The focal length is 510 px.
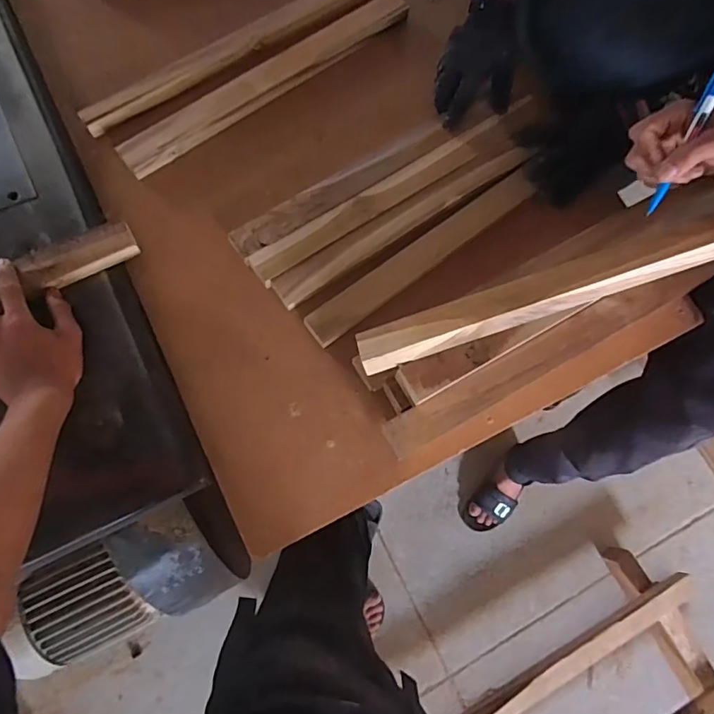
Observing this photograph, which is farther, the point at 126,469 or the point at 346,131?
the point at 346,131

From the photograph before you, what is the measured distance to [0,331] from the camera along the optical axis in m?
0.528

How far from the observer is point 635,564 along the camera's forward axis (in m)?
1.316

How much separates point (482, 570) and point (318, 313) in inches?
40.49

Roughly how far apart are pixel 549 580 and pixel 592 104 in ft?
3.897

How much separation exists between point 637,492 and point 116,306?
4.544 feet

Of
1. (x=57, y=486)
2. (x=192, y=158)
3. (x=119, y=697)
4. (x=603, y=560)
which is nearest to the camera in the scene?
(x=57, y=486)

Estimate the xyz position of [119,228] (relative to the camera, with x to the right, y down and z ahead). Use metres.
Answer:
(-0.274, -0.148, 0.586)

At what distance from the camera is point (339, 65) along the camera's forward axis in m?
0.717

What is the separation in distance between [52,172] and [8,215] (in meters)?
0.074

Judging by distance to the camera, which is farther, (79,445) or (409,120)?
(409,120)

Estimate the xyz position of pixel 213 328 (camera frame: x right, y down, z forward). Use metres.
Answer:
(-0.175, -0.035, 0.622)

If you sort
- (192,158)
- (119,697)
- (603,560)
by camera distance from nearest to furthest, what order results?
(192,158) → (119,697) → (603,560)

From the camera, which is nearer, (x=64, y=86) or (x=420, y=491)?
(x=64, y=86)

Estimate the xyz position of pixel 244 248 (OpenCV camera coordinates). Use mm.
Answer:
(-140, -135, 635)

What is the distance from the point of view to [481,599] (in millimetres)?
1339

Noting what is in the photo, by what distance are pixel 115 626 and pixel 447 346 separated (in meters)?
0.761

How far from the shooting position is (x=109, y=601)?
2.813ft

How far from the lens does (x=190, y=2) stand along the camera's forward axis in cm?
74.6

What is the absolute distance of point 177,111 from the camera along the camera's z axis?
68.3 cm

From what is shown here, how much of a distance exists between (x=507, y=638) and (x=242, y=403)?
1120 millimetres

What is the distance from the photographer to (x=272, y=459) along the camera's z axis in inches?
23.52

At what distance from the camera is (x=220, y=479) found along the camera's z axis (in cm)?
58.4
